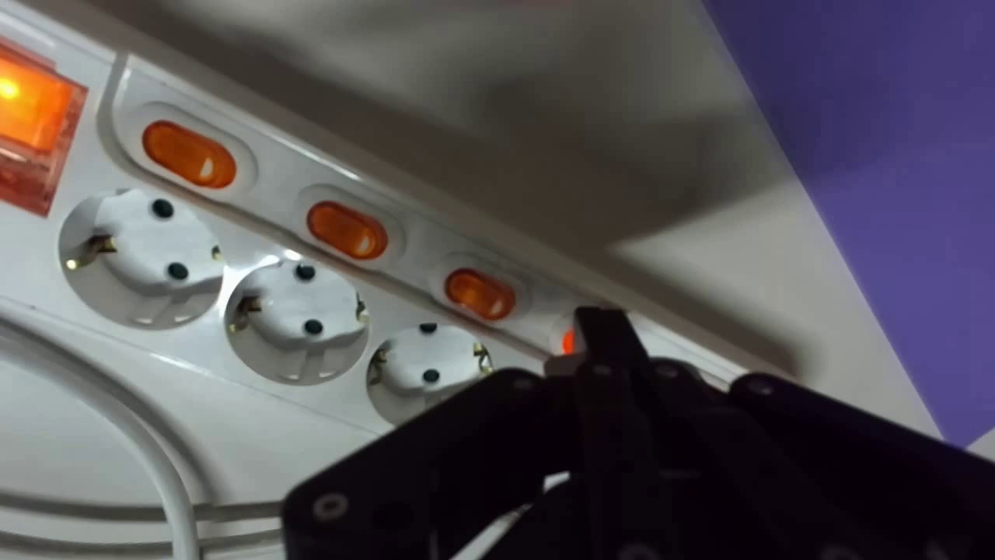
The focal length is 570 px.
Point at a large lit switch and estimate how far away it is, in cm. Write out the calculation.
Location: (31, 100)
Edge pixels: (43, 64), (43, 215)
Span in the image = 215 - 64 = 151 px
Actual span: about 3.6 cm
Distance from the camera = focal length * actual span / span in the image = 570 * 3.6 / 151 = 13.6 cm
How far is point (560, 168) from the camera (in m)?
0.19
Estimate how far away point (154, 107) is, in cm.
13.8
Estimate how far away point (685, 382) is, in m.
0.12
